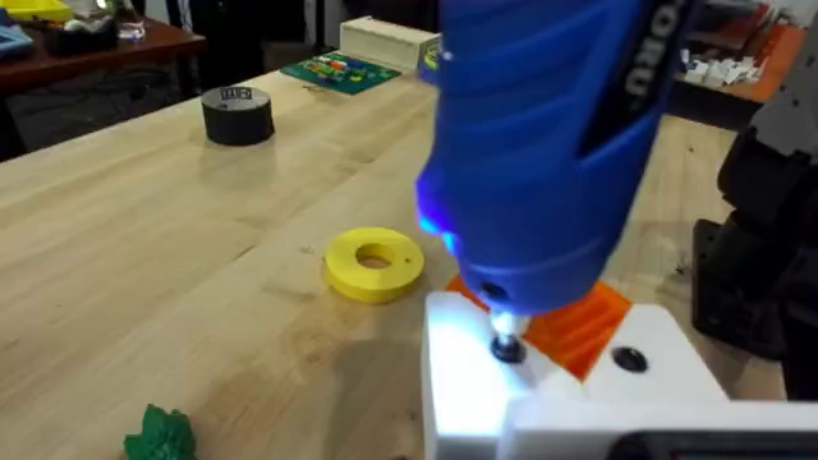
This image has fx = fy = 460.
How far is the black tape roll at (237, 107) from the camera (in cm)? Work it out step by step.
Real size ≈ 8.0 cm
Edges: (205, 120), (270, 111)
Size in the image = sqrt((270 - 205)^2 + (120 - 111)^2) = 66 px
Distance from the camera = focal length * real size / size in the image = 460 * 8.0 / 66 = 55.8 cm
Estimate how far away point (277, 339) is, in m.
0.356
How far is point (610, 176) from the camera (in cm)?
11.1
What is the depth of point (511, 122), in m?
0.106
